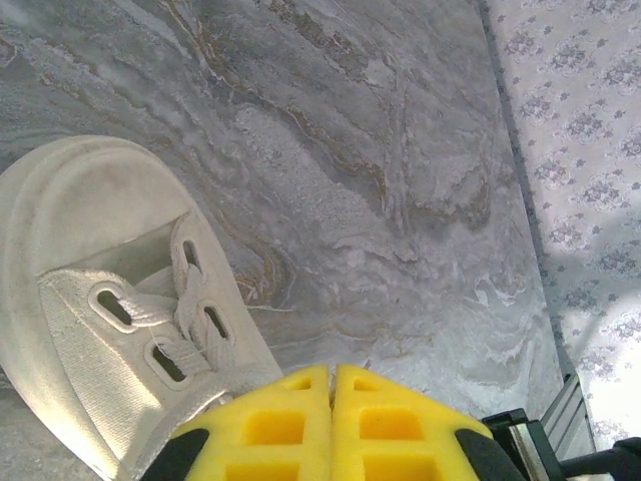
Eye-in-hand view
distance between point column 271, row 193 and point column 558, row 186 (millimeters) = 598
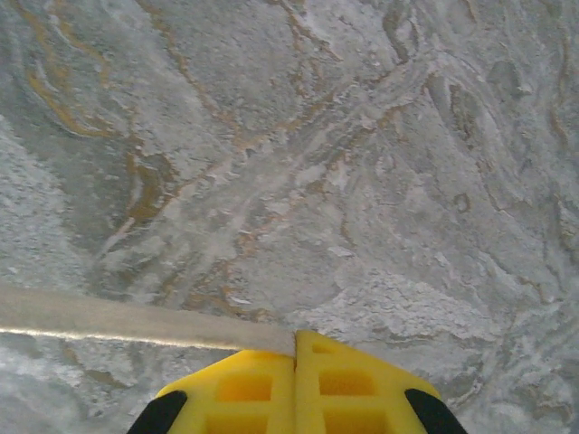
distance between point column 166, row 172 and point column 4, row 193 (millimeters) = 59
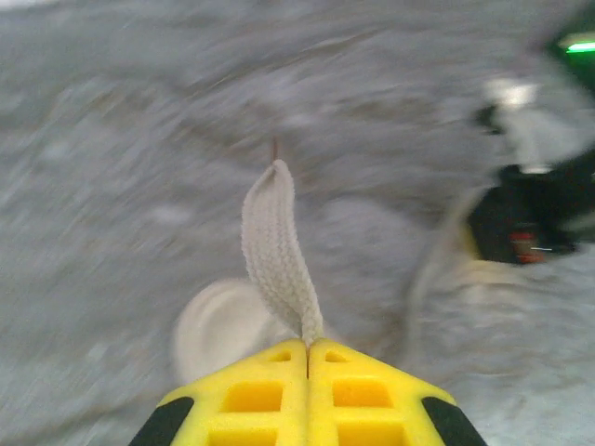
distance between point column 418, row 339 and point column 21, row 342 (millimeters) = 294
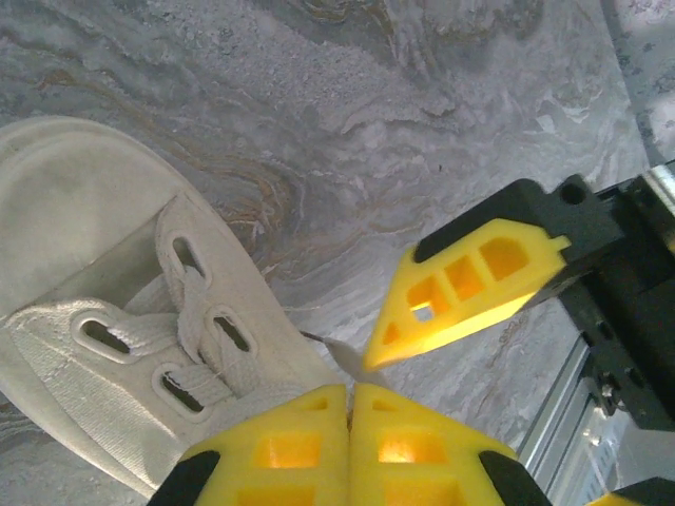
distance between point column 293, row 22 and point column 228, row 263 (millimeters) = 166
